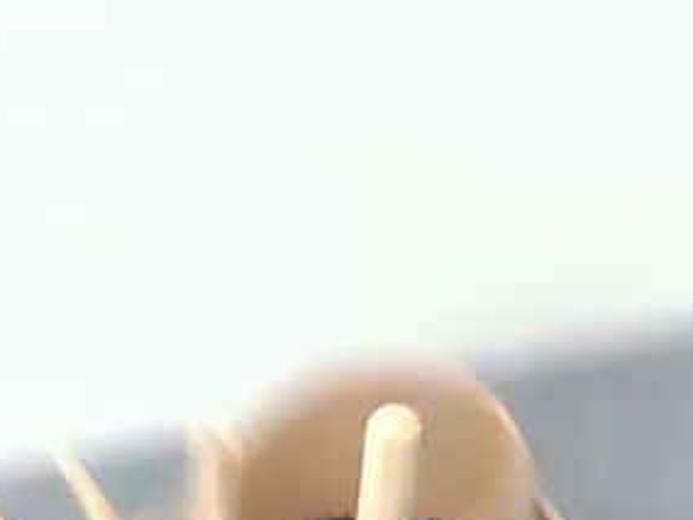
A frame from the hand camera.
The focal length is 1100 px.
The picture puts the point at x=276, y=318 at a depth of 552 millimetres.
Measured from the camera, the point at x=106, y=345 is 548 millimetres away.
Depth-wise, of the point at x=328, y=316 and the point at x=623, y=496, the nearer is the point at x=623, y=496.
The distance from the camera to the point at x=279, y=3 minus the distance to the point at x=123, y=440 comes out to -88 millimetres.
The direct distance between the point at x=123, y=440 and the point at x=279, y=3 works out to 236 millimetres.
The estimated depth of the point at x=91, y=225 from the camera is 520 millimetres.
